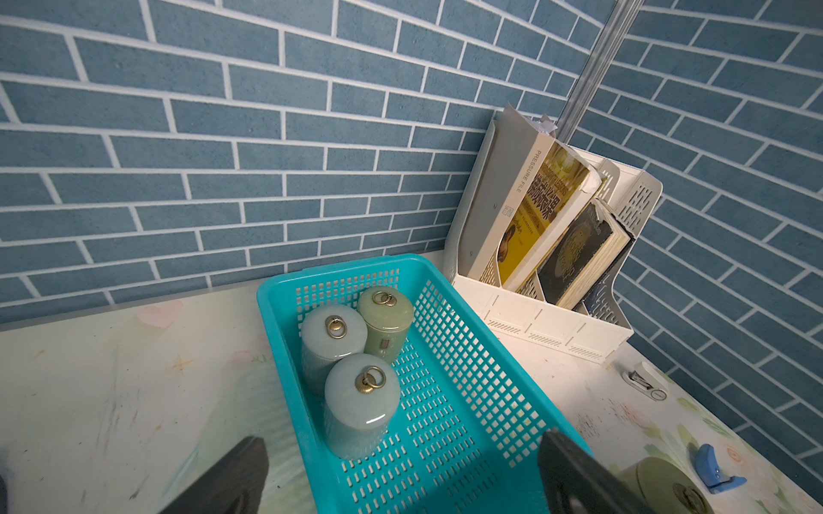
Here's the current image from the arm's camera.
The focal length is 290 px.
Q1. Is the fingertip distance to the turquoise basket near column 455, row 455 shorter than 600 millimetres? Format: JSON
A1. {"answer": true}

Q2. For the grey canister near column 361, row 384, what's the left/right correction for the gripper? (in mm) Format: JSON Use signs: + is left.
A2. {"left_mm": 42}

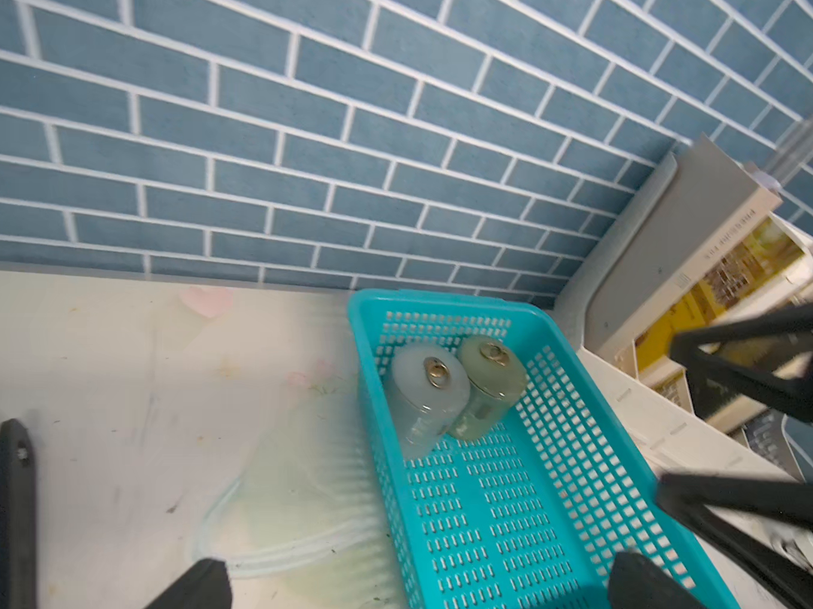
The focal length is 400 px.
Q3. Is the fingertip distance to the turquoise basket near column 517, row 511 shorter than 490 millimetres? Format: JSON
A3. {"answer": true}

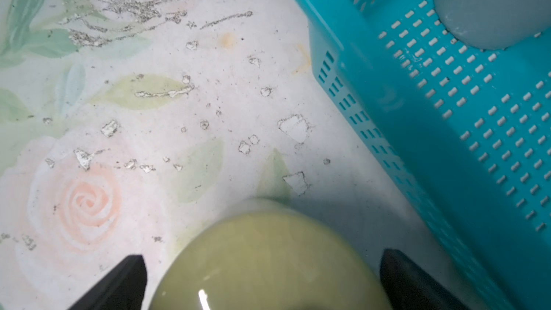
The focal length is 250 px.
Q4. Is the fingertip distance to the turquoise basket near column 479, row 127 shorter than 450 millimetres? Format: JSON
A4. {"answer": true}

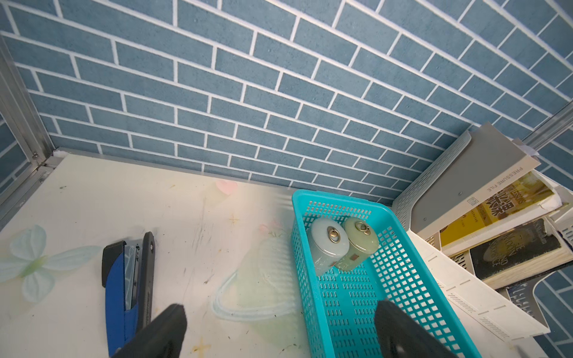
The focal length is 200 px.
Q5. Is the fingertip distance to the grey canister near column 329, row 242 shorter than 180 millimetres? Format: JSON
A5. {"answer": false}

